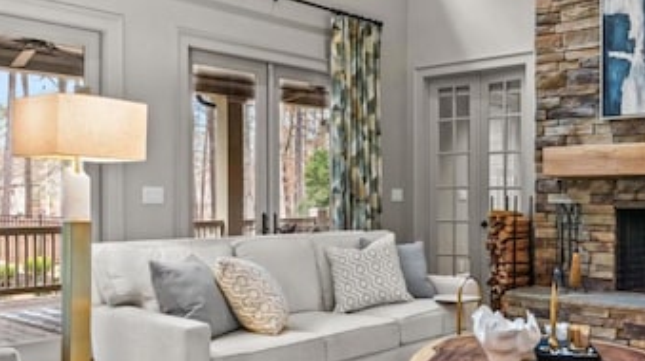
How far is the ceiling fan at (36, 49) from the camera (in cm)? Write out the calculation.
Edge pixels: (18, 47), (60, 50)
True span: about 25.7 cm
Apparent span = sqrt((60 - 18)^2 + (50 - 47)^2) = 42 px
Focal length: about 720 px
Distance from the camera = focal length * true span / apparent span = 720 * 25.7 / 42 = 440.6 cm
